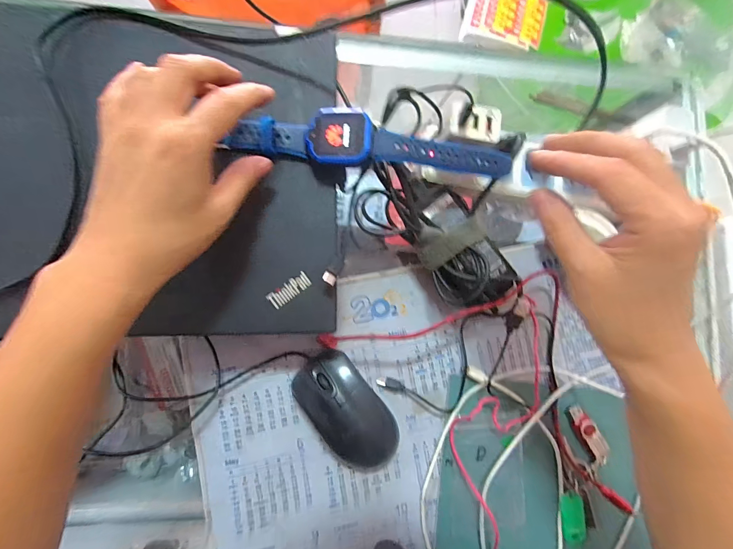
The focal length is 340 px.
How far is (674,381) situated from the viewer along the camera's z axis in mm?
179

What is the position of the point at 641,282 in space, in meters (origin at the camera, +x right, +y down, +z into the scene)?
(0.132, 0.004, 0.165)

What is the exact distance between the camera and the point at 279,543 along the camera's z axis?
29.6cm

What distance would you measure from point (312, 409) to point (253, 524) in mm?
115

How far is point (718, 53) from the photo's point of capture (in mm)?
686

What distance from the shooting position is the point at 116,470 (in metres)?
0.491

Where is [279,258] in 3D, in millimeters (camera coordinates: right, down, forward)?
(-64, -12, 255)

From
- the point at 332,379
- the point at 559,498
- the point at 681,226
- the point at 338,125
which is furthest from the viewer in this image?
the point at 559,498

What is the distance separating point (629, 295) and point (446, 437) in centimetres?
21.3

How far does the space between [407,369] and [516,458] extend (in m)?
0.134

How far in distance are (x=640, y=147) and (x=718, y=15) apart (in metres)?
0.950

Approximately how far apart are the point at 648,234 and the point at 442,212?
0.154 metres

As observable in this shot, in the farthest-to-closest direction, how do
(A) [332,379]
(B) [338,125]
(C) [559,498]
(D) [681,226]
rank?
(C) [559,498] → (A) [332,379] → (B) [338,125] → (D) [681,226]

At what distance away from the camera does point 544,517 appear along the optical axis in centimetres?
32.6

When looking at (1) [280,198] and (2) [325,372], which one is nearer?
(1) [280,198]

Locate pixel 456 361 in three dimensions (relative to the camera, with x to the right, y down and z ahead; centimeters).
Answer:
(8.6, 8.3, 32.7)

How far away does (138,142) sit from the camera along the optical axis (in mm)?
172

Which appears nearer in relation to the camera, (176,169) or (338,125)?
(176,169)

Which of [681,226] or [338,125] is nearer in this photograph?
[681,226]

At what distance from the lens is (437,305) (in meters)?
0.328

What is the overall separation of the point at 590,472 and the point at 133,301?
1.335ft

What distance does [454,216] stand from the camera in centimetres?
29.5

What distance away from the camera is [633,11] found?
0.665 m
